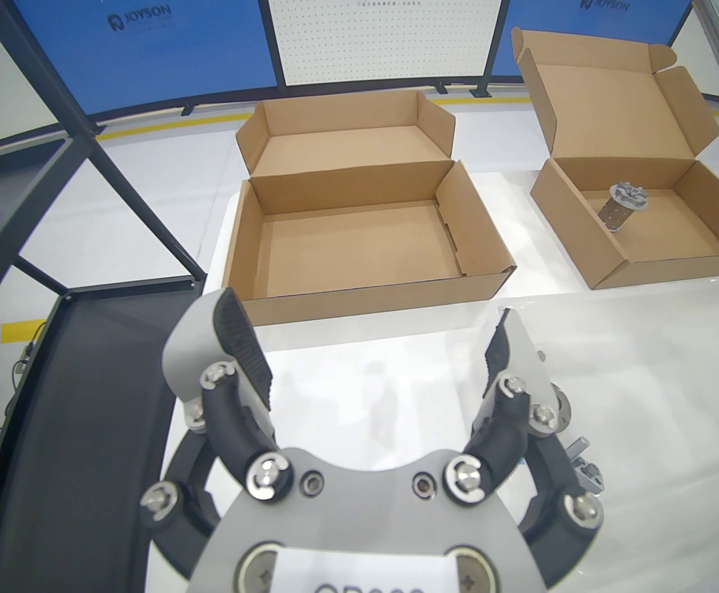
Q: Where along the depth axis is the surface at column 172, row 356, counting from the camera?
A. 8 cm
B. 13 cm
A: A. 8 cm
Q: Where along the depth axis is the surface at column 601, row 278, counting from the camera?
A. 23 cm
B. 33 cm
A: B. 33 cm
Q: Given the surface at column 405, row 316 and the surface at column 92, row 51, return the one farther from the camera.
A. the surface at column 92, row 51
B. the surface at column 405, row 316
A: A. the surface at column 92, row 51
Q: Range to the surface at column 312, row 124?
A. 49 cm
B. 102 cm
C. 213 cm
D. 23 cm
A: A. 49 cm
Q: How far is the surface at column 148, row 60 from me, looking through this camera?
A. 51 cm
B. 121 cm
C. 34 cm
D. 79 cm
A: B. 121 cm
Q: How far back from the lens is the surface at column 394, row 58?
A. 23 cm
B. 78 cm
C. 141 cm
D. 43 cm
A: C. 141 cm
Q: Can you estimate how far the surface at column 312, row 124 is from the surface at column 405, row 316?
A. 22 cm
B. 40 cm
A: B. 40 cm
